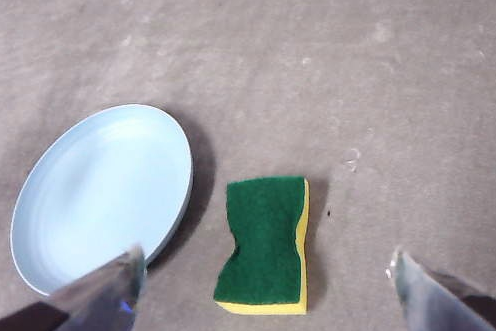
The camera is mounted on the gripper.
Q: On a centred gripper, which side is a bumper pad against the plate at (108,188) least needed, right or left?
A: Right.
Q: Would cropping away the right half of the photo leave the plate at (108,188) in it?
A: Yes.
